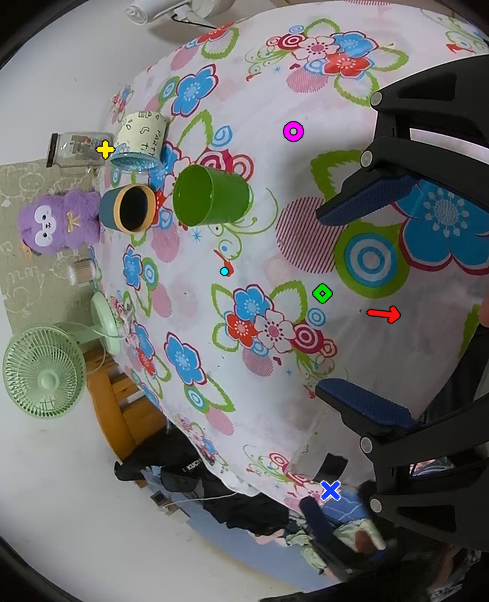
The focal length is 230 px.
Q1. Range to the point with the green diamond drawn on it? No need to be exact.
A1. 17cm.

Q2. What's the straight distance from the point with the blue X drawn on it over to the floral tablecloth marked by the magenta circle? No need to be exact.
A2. 40cm.

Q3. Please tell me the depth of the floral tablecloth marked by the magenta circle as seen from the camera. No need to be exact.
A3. 15cm.

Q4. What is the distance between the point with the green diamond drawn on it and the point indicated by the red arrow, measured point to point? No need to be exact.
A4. 6cm.

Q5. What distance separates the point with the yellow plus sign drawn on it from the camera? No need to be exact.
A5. 31cm.

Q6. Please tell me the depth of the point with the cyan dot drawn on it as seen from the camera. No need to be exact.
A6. 22cm.

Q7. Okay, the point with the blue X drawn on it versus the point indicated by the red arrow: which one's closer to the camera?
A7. The point indicated by the red arrow.

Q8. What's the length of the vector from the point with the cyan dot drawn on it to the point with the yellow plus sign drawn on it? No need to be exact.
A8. 39cm.

